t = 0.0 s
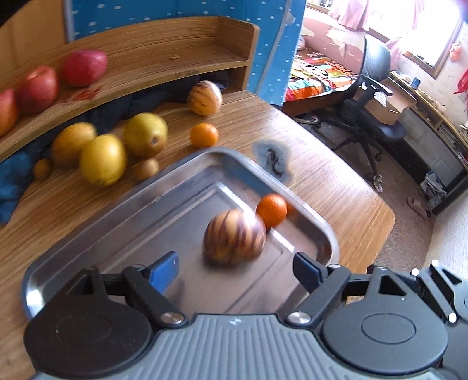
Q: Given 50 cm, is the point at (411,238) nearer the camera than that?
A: no
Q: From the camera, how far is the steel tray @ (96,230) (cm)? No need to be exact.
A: about 19 cm
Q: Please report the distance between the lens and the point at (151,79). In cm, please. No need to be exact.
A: about 26 cm
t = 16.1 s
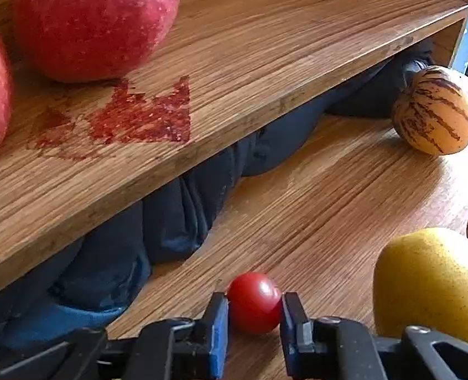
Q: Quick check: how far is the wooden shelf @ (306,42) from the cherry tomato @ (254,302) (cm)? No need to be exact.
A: about 13 cm
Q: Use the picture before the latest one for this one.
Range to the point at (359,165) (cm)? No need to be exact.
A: about 149 cm
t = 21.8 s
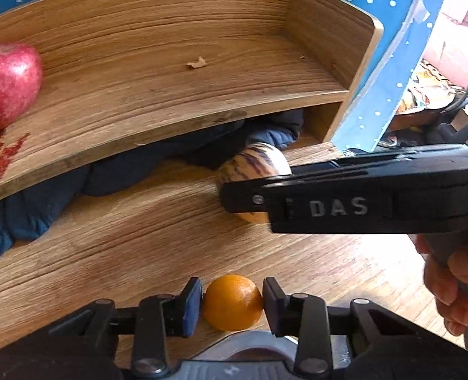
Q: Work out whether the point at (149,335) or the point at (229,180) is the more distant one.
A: the point at (229,180)
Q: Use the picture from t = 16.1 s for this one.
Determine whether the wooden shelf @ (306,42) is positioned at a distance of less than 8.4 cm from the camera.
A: no
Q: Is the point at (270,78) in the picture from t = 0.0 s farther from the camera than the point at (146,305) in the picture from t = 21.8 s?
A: yes
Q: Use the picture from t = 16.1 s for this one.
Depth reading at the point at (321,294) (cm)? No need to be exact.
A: about 18 cm
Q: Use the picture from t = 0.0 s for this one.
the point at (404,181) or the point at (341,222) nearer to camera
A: the point at (341,222)
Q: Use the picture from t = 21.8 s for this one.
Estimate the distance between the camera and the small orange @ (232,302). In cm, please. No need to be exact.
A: about 14 cm
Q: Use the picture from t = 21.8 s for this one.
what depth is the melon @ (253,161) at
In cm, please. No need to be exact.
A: about 18 cm
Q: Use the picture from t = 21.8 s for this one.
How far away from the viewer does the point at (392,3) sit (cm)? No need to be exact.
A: about 23 cm
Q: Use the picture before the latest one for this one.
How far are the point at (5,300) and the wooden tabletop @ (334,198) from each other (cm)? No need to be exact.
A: about 17 cm
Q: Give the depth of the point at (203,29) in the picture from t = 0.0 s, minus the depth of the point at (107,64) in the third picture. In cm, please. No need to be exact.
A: 13 cm
